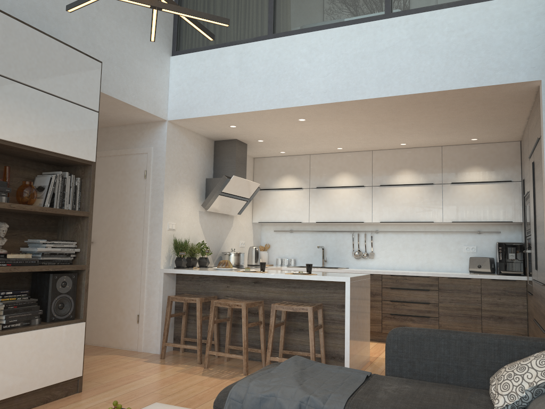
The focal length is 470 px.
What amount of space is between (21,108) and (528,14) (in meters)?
3.75

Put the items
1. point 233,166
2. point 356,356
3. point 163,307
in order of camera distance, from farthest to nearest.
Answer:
point 233,166
point 163,307
point 356,356

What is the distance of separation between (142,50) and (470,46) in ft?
9.85

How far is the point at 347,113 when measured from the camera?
4.58 metres

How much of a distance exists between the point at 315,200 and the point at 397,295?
5.48 ft

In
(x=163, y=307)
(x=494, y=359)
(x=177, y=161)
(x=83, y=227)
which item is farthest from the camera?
(x=177, y=161)

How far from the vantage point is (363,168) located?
20.4 ft

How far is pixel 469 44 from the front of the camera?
3.83 meters

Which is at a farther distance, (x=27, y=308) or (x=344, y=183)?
(x=344, y=183)

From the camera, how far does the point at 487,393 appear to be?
226cm

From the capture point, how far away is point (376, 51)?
413cm

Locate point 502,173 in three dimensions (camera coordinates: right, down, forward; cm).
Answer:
(270, -36, 553)

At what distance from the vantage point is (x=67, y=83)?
3.35 meters

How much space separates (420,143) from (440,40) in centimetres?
196

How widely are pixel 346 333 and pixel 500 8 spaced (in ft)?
9.56

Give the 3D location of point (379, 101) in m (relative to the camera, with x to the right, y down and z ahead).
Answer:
(0.95, -0.91, 4.19)

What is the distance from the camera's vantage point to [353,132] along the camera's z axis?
5281mm

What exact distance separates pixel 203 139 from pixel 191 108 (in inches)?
30.9

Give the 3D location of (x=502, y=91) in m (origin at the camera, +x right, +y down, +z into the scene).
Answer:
(1.88, -0.92, 3.86)

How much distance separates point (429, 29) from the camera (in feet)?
13.0

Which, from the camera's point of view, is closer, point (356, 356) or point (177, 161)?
point (356, 356)

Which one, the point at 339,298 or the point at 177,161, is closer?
the point at 339,298

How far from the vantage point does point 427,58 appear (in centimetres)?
395
